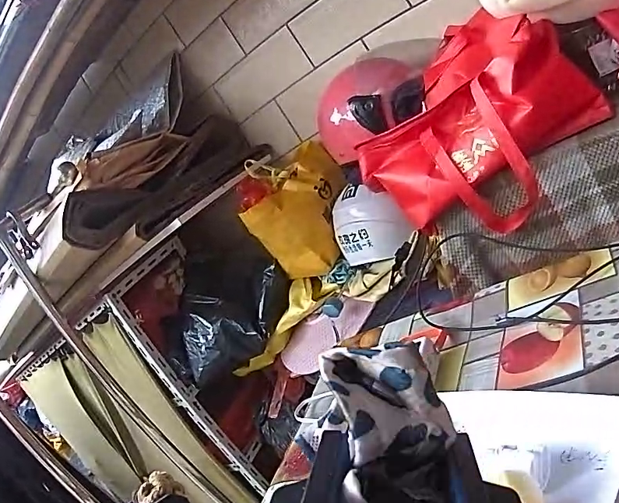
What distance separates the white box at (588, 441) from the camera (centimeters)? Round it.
about 34 centimeters
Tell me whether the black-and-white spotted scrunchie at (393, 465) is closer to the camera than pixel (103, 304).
yes
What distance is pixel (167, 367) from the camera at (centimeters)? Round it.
about 117 centimeters
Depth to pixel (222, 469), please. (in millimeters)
about 1210 millimeters
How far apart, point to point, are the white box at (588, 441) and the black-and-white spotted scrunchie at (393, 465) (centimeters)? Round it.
about 34 centimeters
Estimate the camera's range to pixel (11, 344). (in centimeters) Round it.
about 133 centimeters
